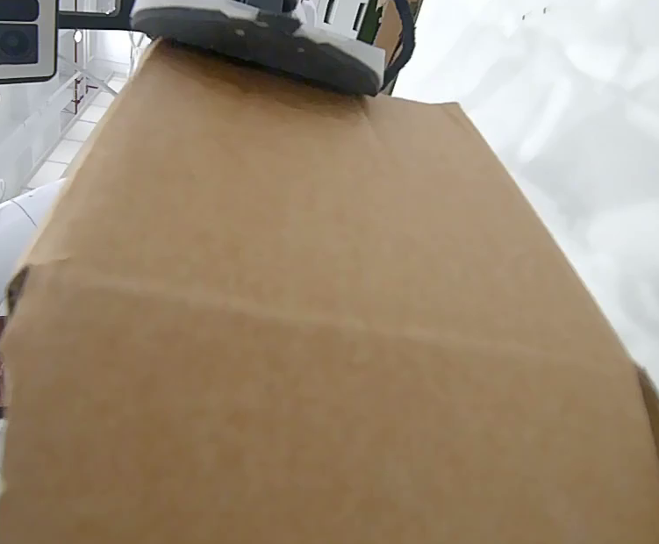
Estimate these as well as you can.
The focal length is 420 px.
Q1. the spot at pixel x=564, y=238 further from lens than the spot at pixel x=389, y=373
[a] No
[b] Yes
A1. b

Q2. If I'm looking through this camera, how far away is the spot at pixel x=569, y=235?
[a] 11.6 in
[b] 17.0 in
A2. a

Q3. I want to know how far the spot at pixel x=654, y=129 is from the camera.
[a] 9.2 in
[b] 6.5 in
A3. a

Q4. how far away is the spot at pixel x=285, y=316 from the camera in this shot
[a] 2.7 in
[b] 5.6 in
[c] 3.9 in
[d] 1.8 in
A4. a

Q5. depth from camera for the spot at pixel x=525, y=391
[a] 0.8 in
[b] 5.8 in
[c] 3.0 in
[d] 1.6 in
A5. c

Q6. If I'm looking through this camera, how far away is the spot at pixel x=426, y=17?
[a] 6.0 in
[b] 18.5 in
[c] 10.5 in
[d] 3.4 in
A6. b

